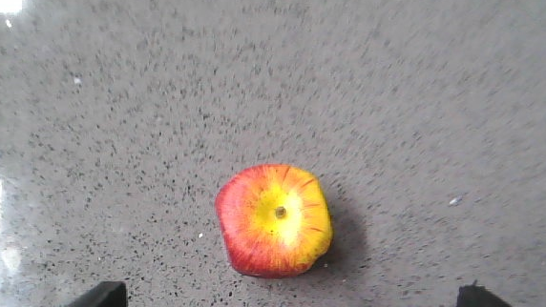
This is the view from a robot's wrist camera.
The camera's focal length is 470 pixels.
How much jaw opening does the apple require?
about 5.8 cm
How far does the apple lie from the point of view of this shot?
about 25.6 cm
